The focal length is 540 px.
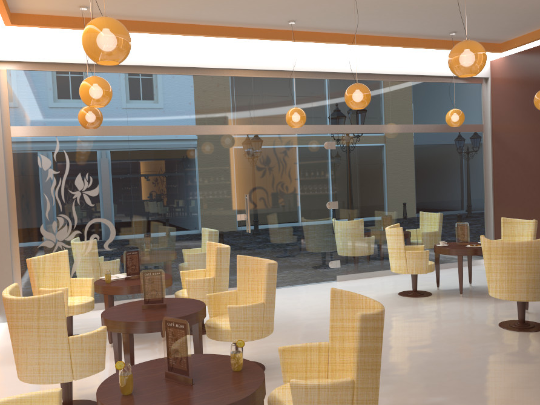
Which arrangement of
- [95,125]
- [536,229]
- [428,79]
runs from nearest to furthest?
[95,125] < [536,229] < [428,79]

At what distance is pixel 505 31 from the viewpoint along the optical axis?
8.70 meters

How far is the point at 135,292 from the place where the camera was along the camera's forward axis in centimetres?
578

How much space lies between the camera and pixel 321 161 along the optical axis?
8.93 metres

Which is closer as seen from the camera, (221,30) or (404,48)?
(221,30)

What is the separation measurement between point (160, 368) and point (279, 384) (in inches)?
68.7

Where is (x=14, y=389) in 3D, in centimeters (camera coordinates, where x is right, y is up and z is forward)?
(-224, -164, 471)

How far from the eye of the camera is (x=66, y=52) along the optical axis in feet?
24.6

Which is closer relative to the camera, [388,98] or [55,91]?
[55,91]

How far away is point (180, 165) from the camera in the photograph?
813 centimetres

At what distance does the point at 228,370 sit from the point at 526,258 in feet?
12.7

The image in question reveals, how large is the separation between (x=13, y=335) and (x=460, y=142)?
833 centimetres

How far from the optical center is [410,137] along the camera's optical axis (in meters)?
9.51

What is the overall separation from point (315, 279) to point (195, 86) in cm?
367

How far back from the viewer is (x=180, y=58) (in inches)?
316

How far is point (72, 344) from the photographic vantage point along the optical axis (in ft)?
12.5

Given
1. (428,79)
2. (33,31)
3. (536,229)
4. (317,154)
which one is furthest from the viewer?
(428,79)

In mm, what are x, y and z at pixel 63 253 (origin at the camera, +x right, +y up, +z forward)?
(-2489, -613, 6489)

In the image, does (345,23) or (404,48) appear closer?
(345,23)

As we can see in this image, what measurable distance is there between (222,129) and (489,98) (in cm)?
518

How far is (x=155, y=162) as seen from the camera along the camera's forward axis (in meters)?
8.00

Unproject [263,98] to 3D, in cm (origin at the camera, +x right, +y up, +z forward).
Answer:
(-11, 164, 856)

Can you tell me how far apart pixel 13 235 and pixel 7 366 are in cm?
248
